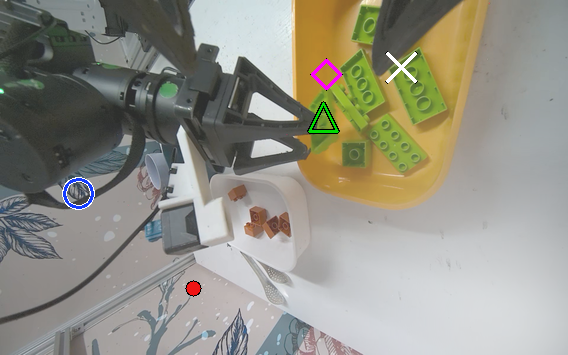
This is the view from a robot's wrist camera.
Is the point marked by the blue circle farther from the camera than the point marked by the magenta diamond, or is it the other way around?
The point marked by the blue circle
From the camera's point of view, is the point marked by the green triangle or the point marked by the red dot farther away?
The point marked by the red dot
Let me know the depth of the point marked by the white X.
Roughly 21 centimetres
